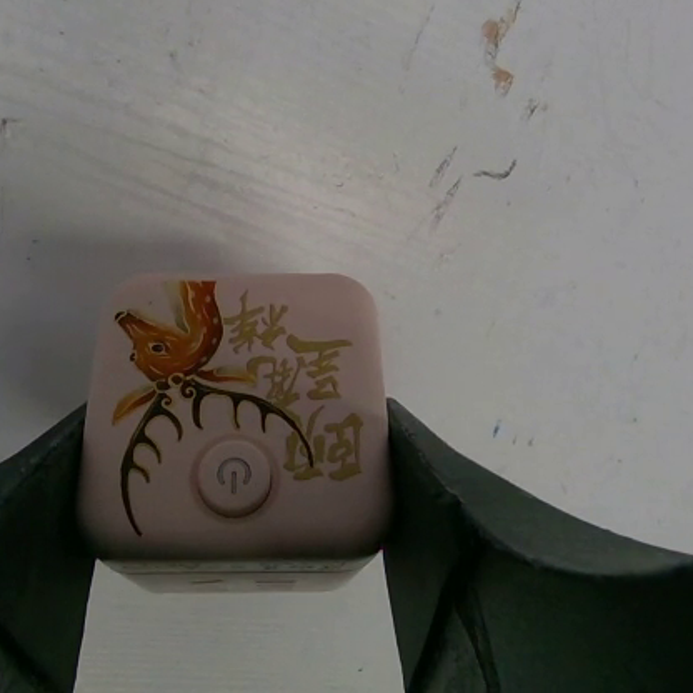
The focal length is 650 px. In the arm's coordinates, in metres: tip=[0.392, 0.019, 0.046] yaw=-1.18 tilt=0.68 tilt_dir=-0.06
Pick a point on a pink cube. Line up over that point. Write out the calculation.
Pink cube: pixel (239, 377)
Spot straight below the gripper: (244, 405)
Gap right in the picture ≈ -0.009 m
Gap up in the picture ≈ 0.017 m
Picture right, in the arm's axes = (cos(yaw), sin(yaw)) = (cos(-1.18), sin(-1.18)) = (0.381, -0.925)
Picture up, in the arm's axes = (-sin(yaw), cos(yaw)) = (0.925, 0.381)
Move = gap right · picture right + gap up · picture up = -0.009 · (0.381, -0.925) + 0.017 · (0.925, 0.381) = (0.012, 0.015) m
New position = tip + move = (0.392, 0.019) + (0.012, 0.015) = (0.404, 0.034) m
Length of the move = √(0.012² + 0.015²) = 0.019 m
Lined up before the move (within 0.02 m)? 0.019 < 0.02, so yes
